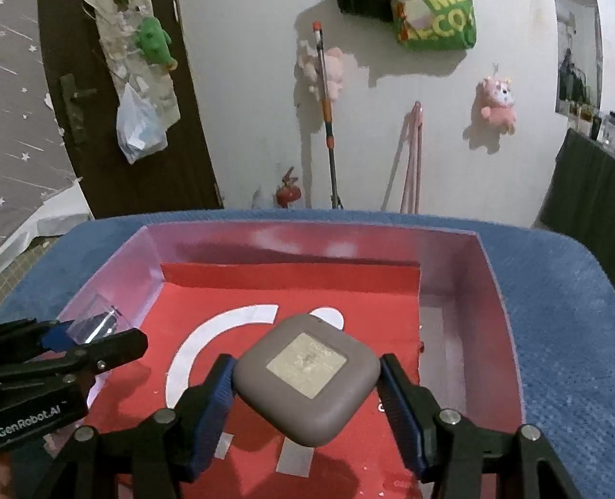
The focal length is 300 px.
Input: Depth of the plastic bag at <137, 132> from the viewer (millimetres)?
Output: ~868 millimeters
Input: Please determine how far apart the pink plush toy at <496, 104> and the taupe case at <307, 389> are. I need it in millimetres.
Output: ~1307 millimeters
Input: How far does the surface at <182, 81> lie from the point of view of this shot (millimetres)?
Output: ~1174 millimeters
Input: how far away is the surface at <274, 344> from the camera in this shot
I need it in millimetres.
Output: ~109 millimeters
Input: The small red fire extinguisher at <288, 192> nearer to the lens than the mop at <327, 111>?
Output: Nope
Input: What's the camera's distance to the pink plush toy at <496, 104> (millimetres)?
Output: ~913 millimeters
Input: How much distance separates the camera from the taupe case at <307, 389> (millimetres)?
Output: ~93 millimeters
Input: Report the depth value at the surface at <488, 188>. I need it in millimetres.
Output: ~1221 millimeters
